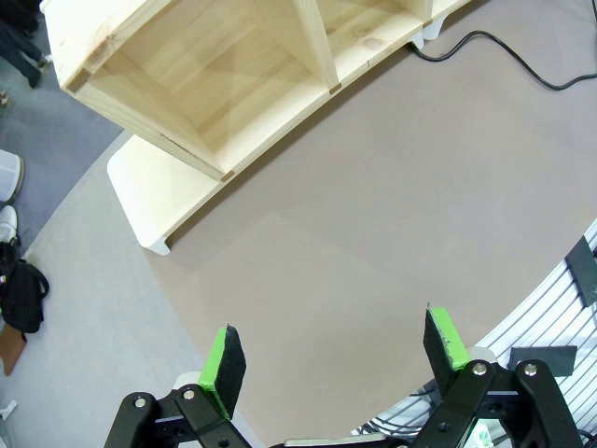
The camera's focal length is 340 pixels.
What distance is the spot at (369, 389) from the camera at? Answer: 43.0 cm
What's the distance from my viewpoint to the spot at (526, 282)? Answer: 39.4 cm
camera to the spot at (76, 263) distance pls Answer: 159.1 cm
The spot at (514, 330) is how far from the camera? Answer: 50.9 cm
